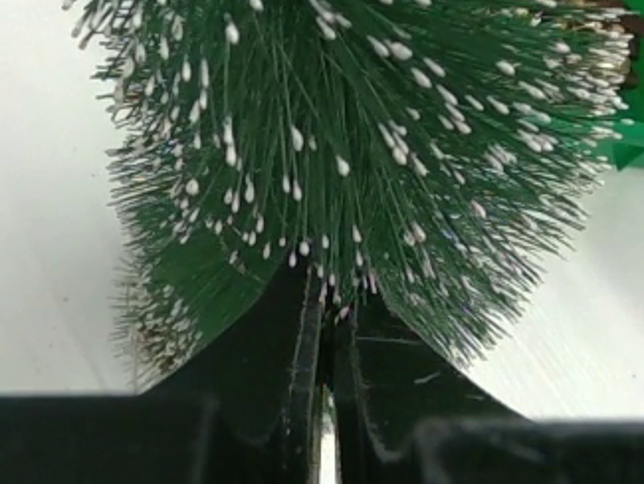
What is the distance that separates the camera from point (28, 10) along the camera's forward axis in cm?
44.1

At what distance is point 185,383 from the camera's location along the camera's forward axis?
8.3cm

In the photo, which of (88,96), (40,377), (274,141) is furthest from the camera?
(88,96)

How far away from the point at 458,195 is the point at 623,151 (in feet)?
1.472

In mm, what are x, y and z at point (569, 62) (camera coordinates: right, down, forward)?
(38, -27, 116)

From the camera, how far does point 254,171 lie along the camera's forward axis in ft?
0.392

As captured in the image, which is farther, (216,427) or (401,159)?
(401,159)

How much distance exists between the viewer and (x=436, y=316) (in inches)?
5.40

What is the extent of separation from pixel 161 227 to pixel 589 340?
1.322 ft

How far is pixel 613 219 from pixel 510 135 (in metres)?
0.449

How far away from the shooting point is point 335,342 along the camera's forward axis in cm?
10.2

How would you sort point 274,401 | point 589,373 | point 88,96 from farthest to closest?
1. point 589,373
2. point 88,96
3. point 274,401

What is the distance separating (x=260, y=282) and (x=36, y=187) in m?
0.306

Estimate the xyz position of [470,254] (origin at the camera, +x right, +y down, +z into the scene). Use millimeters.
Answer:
(25, 2, 131)

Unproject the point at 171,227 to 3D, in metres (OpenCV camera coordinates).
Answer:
(-0.027, -0.003, 0.142)

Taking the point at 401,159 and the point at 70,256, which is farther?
the point at 70,256

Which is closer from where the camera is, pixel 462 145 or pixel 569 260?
pixel 462 145

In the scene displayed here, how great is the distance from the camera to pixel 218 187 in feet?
0.420

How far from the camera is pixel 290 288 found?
0.385 ft

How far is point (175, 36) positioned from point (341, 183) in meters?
0.033

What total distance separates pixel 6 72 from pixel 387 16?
0.374 metres

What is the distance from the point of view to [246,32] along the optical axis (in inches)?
4.12

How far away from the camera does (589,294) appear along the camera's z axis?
50.2 cm
